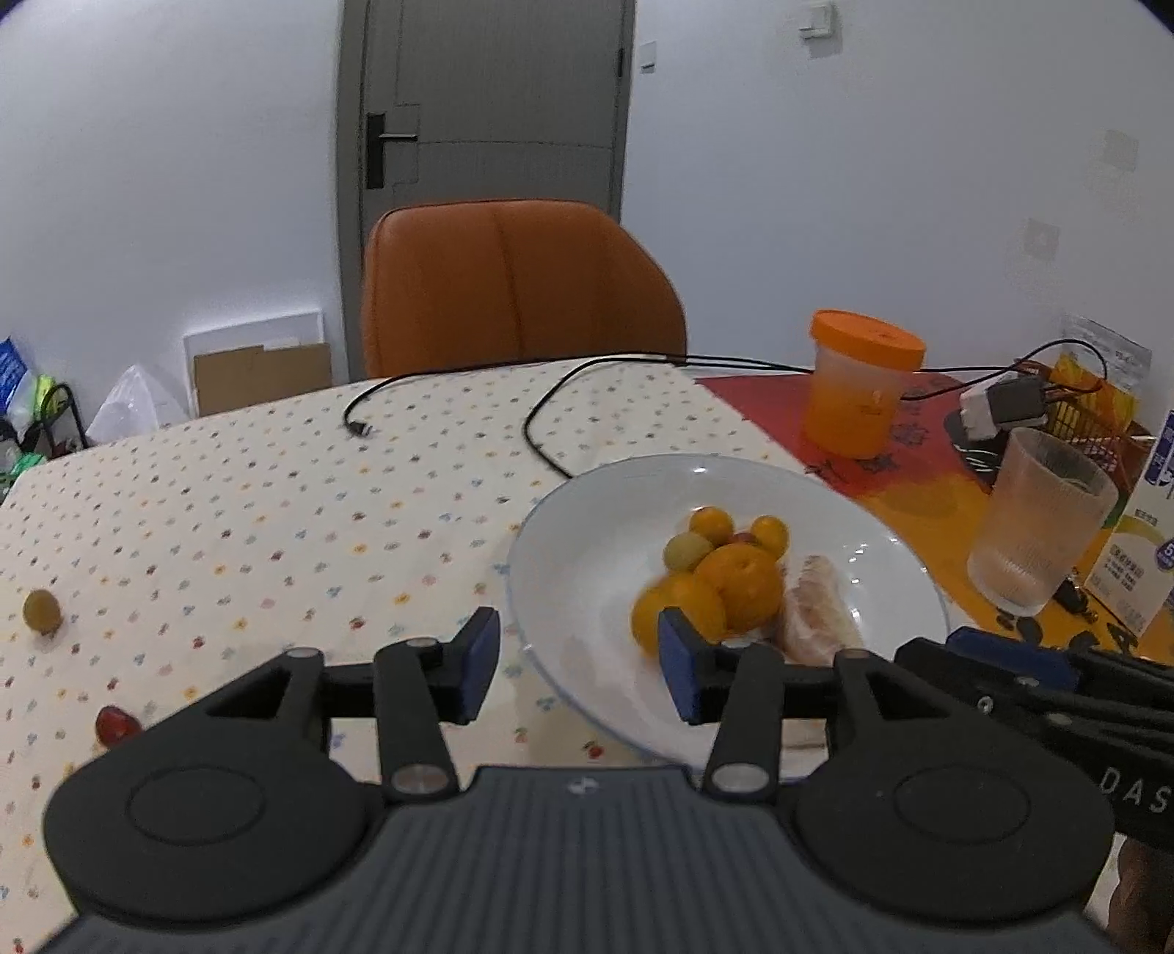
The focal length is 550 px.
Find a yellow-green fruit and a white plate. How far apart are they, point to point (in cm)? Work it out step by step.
Yellow-green fruit: at (687, 548), depth ≈ 27.0 cm
White plate: at (585, 555), depth ≈ 27.1 cm
Gap in the image plane ≈ 5.1 cm
Depth gap = 27.1 − 27.0 = 0.1 cm
Total distance = √(gap in the image plane² + depth gap²) = √(5.1² + 0.1²) = 5.1 cm
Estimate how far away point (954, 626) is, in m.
0.252
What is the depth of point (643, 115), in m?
1.374
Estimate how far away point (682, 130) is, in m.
1.230
